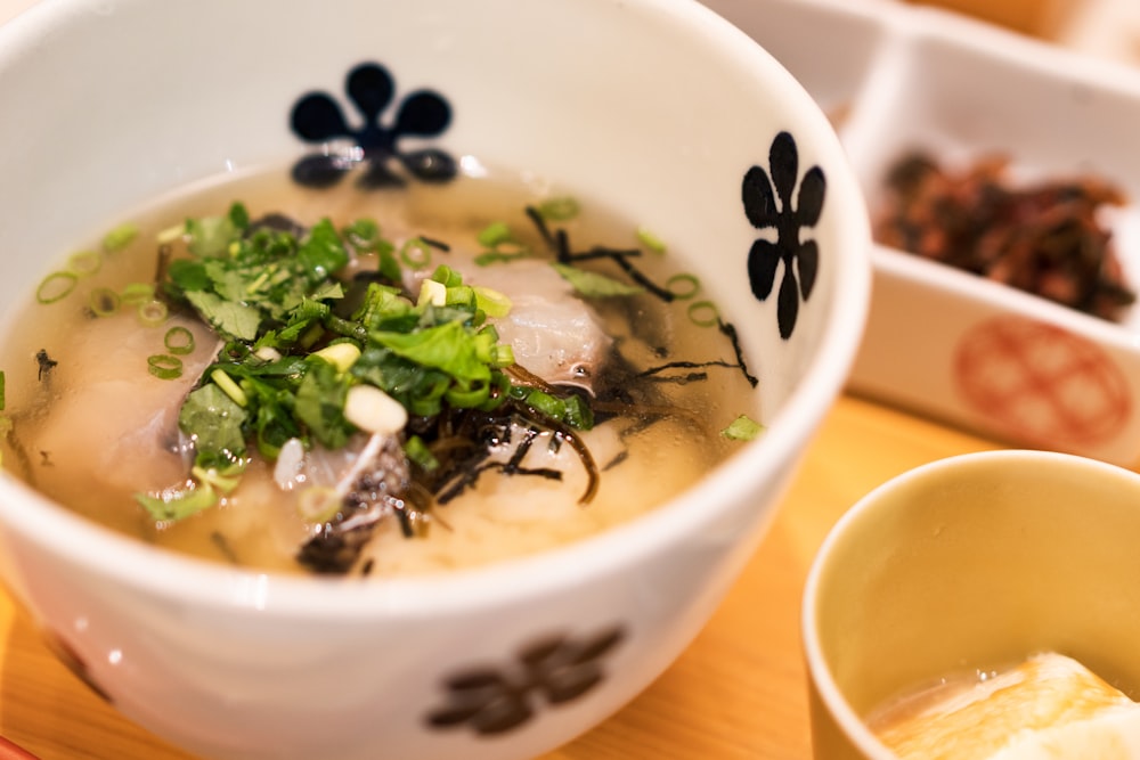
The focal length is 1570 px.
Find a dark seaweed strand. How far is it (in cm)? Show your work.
Location: (595, 253)
Endpoints: (527, 215), (675, 296)
Apparent size = sqrt((675 - 527)**2 + (296 - 215)**2) = 169 px
True size ~ 2.4 cm
Depth = focal length * true size / apparent size = 1570 * 2.4 / 169 = 22.3 cm
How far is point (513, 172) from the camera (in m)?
0.232
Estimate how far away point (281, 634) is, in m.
0.137
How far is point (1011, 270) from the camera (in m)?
0.280
